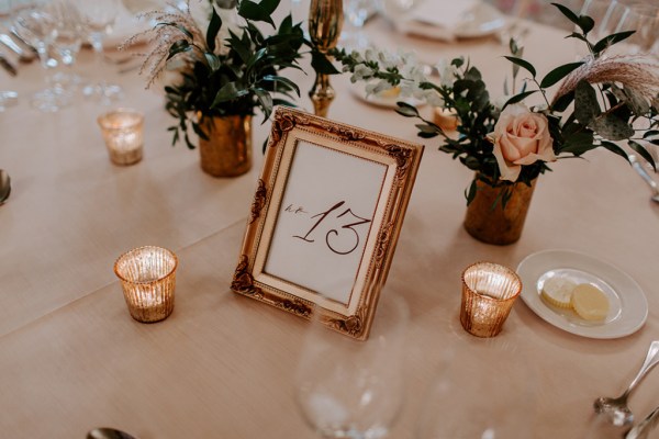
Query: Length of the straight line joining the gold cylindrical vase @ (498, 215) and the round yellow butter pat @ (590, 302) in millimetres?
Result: 156 mm
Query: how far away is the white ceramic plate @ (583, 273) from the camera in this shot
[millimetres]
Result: 1008 mm
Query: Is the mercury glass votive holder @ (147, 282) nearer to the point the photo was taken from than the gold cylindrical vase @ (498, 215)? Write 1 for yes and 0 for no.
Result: 1
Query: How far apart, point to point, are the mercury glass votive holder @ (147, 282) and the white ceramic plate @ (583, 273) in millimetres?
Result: 502 mm
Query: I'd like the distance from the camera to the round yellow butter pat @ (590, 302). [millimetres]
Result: 940 mm
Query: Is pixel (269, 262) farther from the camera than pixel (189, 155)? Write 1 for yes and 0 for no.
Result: 0
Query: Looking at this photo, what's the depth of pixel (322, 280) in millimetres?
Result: 912 mm
